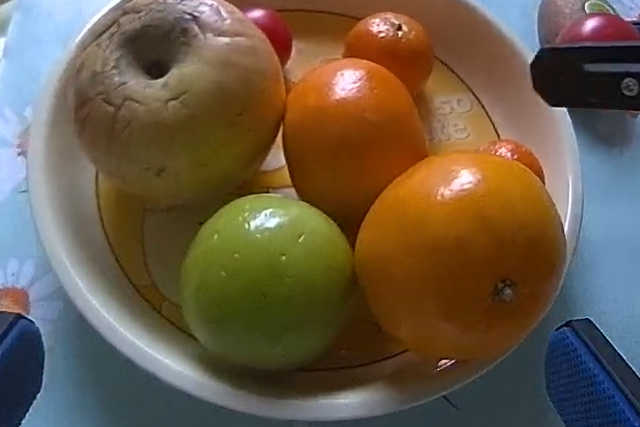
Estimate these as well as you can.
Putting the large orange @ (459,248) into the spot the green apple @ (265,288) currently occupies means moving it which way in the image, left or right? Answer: Left
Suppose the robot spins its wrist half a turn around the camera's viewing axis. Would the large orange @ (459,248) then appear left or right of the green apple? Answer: Left
